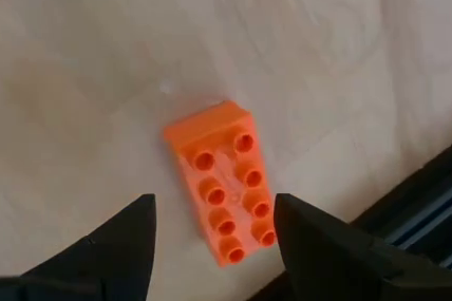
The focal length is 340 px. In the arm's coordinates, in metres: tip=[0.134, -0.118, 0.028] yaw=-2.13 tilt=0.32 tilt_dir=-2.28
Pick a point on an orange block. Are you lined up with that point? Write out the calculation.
Orange block: pixel (225, 194)
Spot straight below the gripper: (189, 171)
Offset right in the picture ≈ 0.014 m
Offset up in the picture ≈ -0.010 m
Picture right, in the arm's axes = (cos(yaw), sin(yaw)) = (cos(-2.13), sin(-2.13)) = (-0.531, -0.848)
Picture up, in the arm's axes = (-sin(yaw), cos(yaw)) = (0.848, -0.531)
Move = offset right × picture right + offset up × picture up = 0.014 × (-0.531, -0.848) + (-0.010) × (0.848, -0.531) = (-0.016, -0.007) m
New position = tip + move = (0.134, -0.118) + (-0.016, -0.007) = (0.118, -0.125) m
Length of the move = √((-0.016)² + (-0.007)²) = 0.017 m
Lined up (within 0.02 m)? 0.017 < 0.02, so yes
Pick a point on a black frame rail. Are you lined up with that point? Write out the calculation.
Black frame rail: pixel (434, 242)
Spot straight below the gripper: (189, 171)
Offset right in the picture ≈ 0.156 m
Offset up in the picture ≈ -0.071 m
Picture right, in the arm's axes = (cos(yaw), sin(yaw)) = (cos(-2.13), sin(-2.13)) = (-0.531, -0.848)
Picture up, in the arm's axes = (-sin(yaw), cos(yaw)) = (0.848, -0.531)
Move = offset right × picture right + offset up × picture up = 0.156 × (-0.531, -0.848) + (-0.071) × (0.848, -0.531) = (-0.143, -0.095) m
New position = tip + move = (0.134, -0.118) + (-0.143, -0.095) = (-0.009, -0.213) m
Length of the move = √((-0.143)² + (-0.095)²) = 0.172 m
Lined up (within 0.02 m)? 0.172 ≥ 0.02, so no
